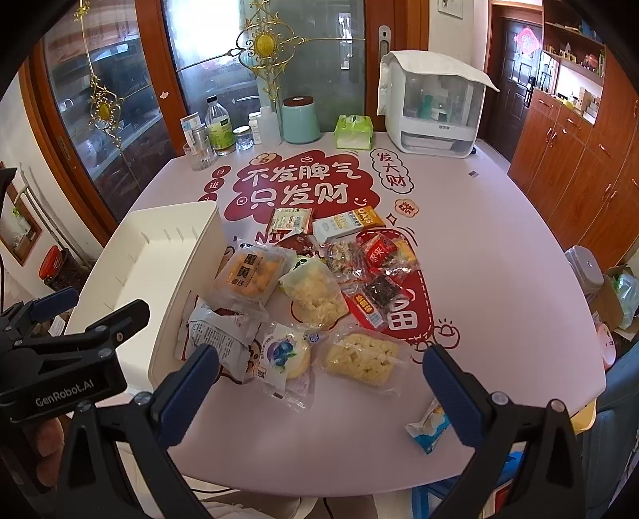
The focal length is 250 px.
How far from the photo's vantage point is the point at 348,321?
31.5cm

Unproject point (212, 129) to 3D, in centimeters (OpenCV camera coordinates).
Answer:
(-31.6, -42.7, 57.2)

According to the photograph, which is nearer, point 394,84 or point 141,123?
point 394,84

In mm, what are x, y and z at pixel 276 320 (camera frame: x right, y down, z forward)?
(-60, 63, 329)

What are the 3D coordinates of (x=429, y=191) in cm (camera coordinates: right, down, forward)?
(24.0, -18.4, 48.2)

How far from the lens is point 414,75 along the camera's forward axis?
39.8cm

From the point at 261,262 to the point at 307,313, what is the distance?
9.7 cm

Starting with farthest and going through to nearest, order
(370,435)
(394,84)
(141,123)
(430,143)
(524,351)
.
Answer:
(141,123), (430,143), (394,84), (524,351), (370,435)

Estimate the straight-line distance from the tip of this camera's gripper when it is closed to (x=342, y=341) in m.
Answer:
0.158

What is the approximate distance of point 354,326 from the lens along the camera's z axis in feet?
0.958

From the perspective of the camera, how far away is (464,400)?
67 millimetres

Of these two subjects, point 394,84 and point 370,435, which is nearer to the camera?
point 370,435

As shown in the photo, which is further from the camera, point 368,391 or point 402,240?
point 402,240

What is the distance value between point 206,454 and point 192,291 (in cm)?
22.0

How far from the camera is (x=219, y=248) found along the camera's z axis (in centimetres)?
38.0

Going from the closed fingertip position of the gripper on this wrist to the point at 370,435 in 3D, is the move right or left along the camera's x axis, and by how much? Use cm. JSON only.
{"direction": "right", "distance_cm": 5.6}

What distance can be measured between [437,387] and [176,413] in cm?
10.3

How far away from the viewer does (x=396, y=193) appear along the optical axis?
480 mm

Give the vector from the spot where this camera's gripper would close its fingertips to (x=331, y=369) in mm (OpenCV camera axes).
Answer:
(11, 73, 139)

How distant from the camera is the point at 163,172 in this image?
2.145 feet

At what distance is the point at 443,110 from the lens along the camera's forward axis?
18.52 inches

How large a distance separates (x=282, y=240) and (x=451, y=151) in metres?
0.565

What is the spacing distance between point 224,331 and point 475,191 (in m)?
0.604

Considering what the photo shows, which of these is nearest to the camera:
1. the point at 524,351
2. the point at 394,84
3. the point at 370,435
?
the point at 370,435

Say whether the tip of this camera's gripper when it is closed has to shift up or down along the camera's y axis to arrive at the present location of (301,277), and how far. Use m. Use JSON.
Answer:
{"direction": "up", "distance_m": 0.033}

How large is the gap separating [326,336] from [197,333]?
0.154 metres

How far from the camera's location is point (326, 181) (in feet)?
1.690
